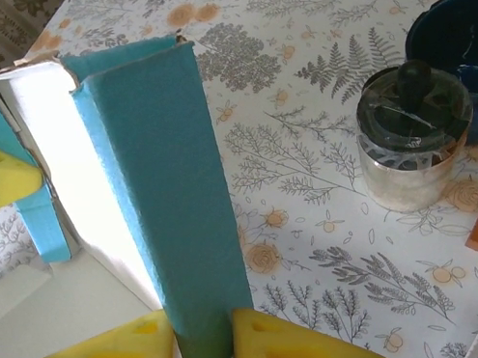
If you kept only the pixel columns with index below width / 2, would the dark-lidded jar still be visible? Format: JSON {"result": "no"}
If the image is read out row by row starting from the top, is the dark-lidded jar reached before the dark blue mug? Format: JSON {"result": "no"}
